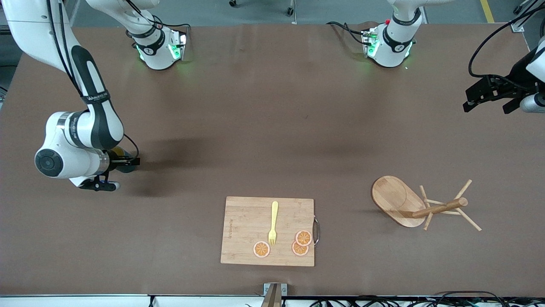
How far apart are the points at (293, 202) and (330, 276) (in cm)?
28.5
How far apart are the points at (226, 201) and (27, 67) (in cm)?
114.4
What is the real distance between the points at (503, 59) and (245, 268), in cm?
145.7
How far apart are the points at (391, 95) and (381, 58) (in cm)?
17.4
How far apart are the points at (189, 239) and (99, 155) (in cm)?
42.6
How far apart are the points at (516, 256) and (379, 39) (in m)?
0.972
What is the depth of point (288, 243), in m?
0.997
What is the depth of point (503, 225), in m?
1.019
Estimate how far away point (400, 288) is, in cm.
95.8
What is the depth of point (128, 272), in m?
0.989
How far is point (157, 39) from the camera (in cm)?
116.1
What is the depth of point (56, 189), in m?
1.099
